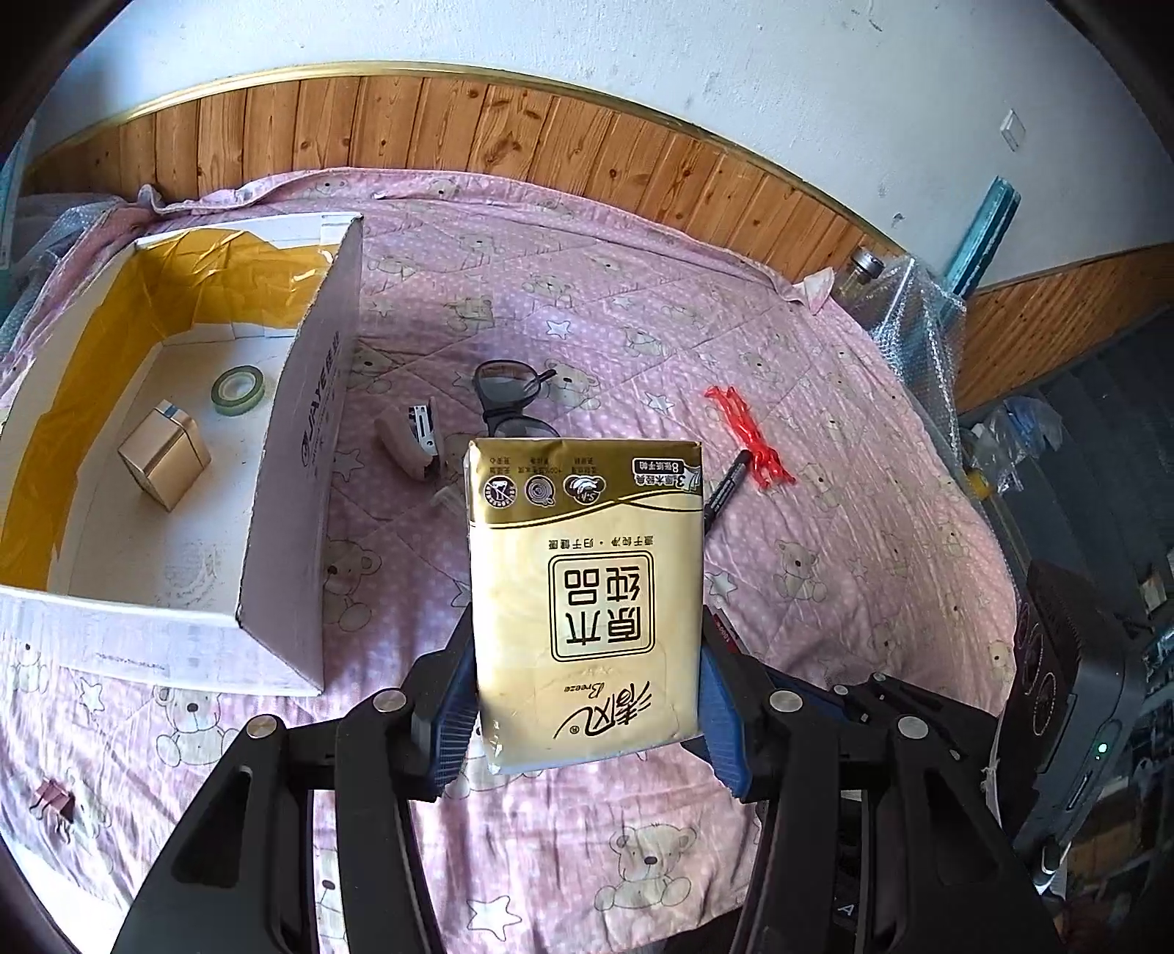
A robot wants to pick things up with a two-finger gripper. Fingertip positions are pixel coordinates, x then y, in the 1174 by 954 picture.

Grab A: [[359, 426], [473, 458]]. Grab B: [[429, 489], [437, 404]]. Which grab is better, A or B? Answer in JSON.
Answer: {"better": "B", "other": "blocked"}

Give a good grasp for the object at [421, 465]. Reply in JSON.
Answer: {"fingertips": [[404, 493], [423, 399]]}

